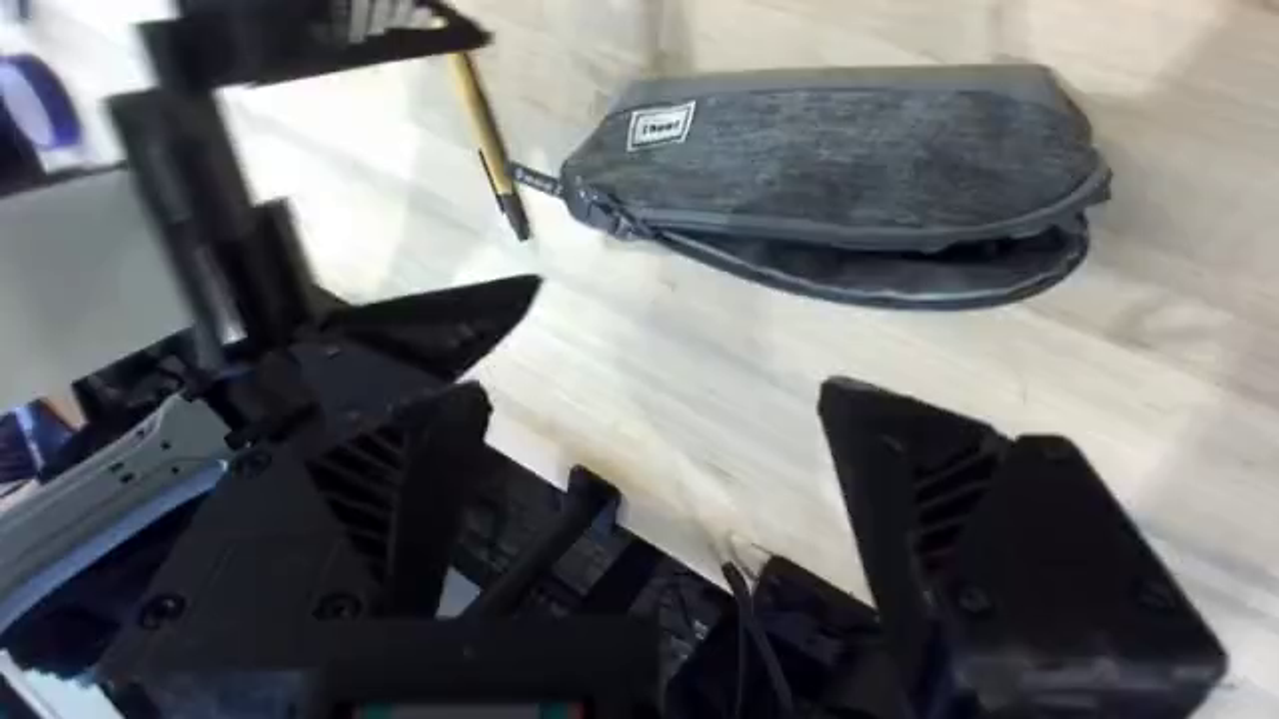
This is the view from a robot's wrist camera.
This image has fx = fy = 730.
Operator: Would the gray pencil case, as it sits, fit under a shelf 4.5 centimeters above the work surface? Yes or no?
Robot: No.
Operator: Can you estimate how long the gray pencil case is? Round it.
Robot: 22 centimeters.
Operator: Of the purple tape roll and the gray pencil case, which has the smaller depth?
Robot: The gray pencil case.
